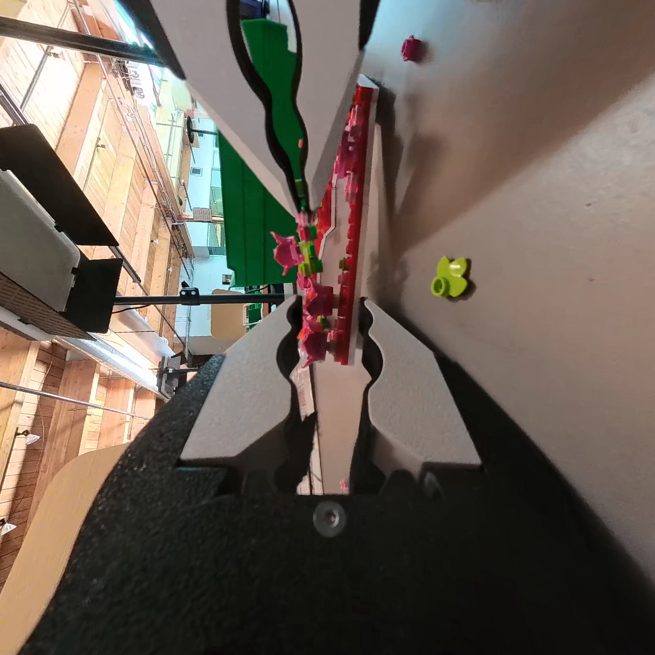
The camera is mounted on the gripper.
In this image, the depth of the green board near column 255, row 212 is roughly 36.3 cm.
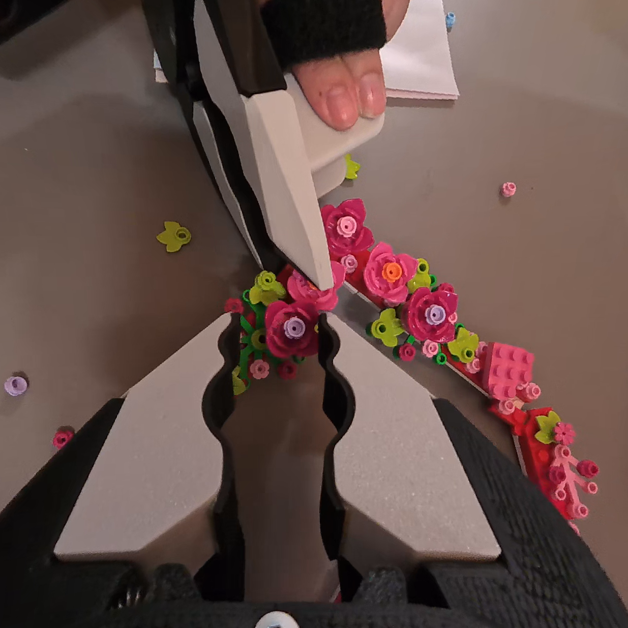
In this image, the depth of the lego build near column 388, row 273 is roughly 16.4 cm.
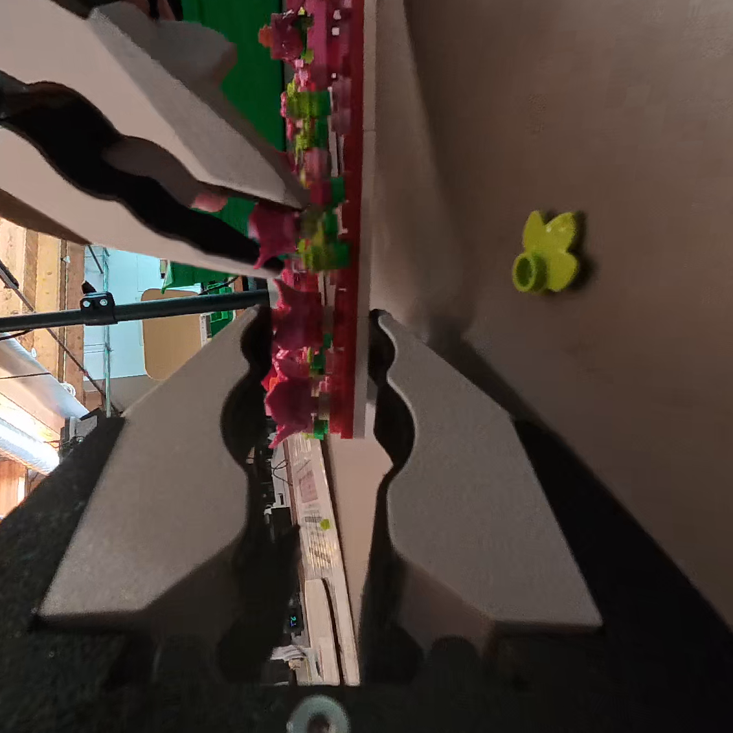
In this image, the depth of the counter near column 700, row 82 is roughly 6.5 cm.
